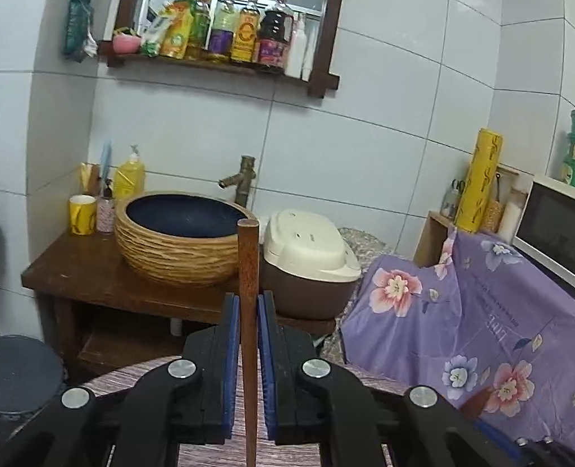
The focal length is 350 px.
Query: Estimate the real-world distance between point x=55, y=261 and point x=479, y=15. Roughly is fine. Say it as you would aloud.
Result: one thousand seven hundred three millimetres
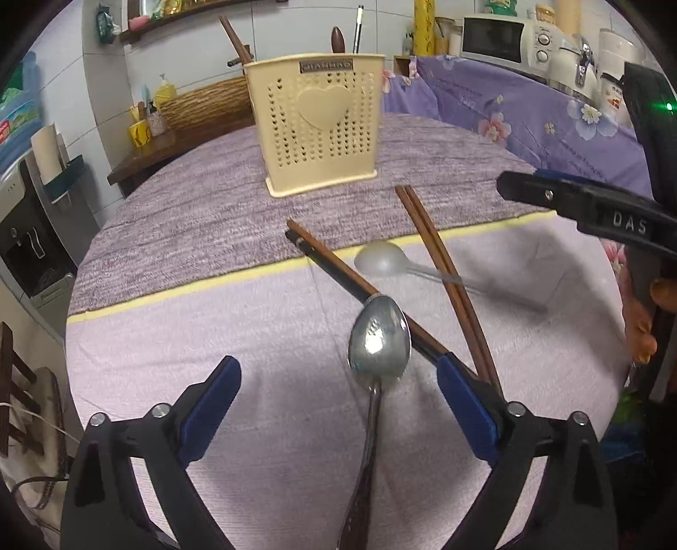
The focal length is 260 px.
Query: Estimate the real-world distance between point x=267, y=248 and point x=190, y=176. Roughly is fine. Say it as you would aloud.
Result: two hundred sixty-seven millimetres
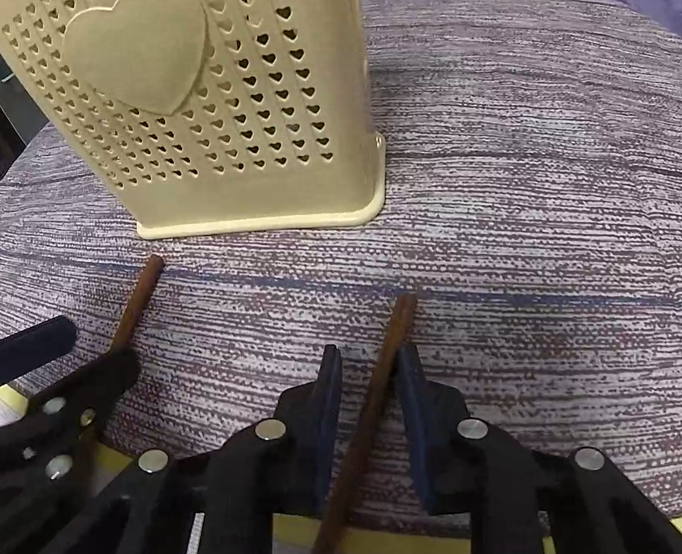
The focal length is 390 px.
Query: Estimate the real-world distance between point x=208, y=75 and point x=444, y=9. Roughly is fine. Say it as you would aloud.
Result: two hundred seventy-four millimetres
